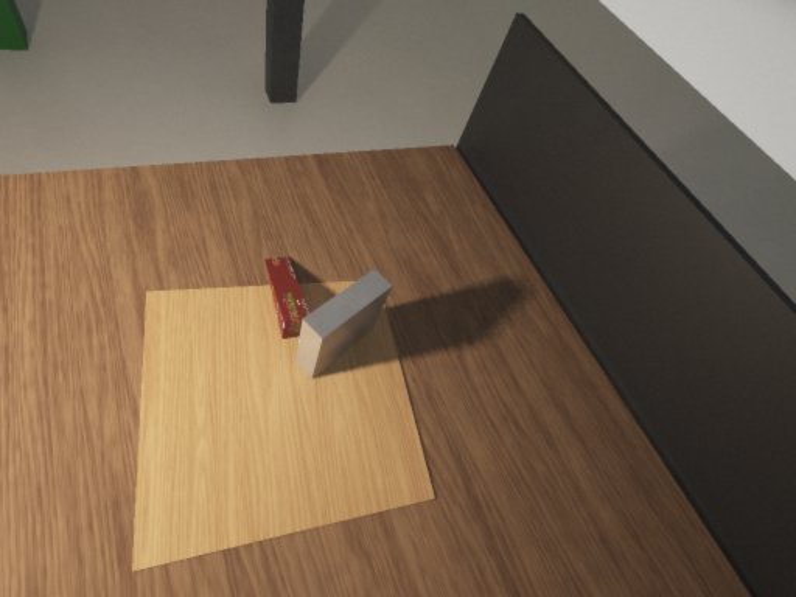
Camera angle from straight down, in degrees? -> 37
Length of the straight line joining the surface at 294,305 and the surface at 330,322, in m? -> 0.129
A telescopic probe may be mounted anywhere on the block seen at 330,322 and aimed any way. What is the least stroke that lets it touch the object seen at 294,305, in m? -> 0.023
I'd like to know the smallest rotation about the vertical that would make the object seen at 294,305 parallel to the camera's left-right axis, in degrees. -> 71
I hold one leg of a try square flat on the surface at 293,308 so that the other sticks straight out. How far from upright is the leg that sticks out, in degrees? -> 19
